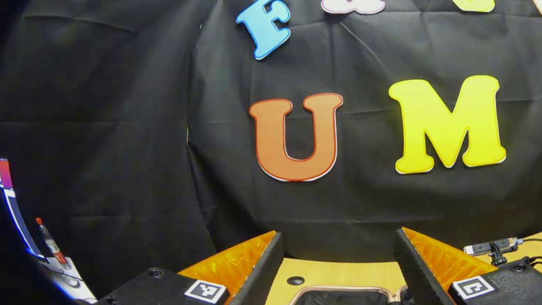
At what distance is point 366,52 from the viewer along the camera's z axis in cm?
57.4

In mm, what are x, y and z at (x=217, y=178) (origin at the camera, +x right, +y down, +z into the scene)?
(-192, 103, 789)

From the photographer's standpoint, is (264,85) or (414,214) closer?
(414,214)

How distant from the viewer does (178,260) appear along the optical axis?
2.352 ft

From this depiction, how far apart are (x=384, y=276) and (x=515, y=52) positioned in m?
0.900

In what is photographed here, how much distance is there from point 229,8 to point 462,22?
2.978 ft

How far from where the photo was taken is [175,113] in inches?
30.79

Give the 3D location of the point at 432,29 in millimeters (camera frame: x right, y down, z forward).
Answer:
(452, -423, 467)

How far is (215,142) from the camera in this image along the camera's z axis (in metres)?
0.780

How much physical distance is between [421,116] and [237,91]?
59.7cm

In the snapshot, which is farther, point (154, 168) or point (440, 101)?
point (154, 168)

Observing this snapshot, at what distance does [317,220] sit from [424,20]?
78.8 centimetres

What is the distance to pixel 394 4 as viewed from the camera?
1.688 ft

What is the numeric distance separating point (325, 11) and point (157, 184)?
0.864 metres

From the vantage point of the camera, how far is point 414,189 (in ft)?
1.708

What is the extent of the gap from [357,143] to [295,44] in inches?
16.77

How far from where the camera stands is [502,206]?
1.274 ft

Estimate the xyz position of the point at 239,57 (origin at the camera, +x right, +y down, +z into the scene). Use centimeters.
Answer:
(-13.7, -38.9, 78.6)

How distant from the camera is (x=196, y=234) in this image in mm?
789

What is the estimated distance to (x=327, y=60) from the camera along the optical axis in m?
0.641

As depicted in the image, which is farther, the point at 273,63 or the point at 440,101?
the point at 273,63
